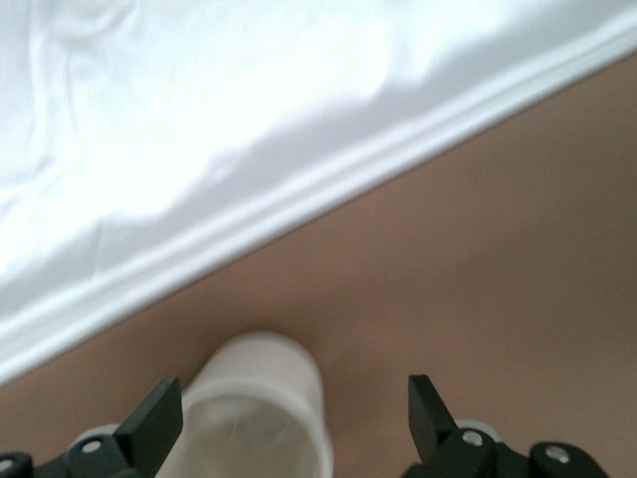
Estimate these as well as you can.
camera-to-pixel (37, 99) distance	10.1 inches.
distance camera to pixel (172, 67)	10.1 inches.
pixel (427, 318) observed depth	10.9 inches.
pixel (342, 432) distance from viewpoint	11.2 inches.
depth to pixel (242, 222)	10.3 inches.
